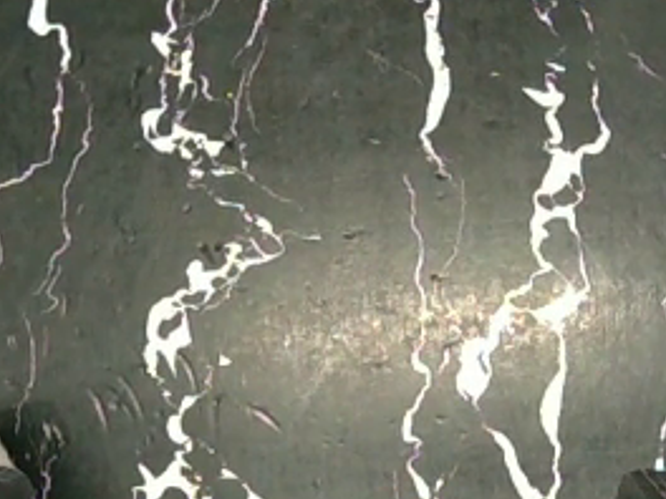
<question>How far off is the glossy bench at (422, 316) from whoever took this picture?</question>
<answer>approx. 33.3 cm</answer>
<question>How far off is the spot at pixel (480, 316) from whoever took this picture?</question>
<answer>approx. 33.0 cm</answer>
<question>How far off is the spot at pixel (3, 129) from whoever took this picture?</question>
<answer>approx. 36.9 cm</answer>
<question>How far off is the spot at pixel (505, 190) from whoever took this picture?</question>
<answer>approx. 33.7 cm</answer>
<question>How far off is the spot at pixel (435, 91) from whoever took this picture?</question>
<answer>approx. 34.7 cm</answer>
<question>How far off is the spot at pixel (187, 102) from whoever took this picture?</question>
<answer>approx. 36.0 cm</answer>
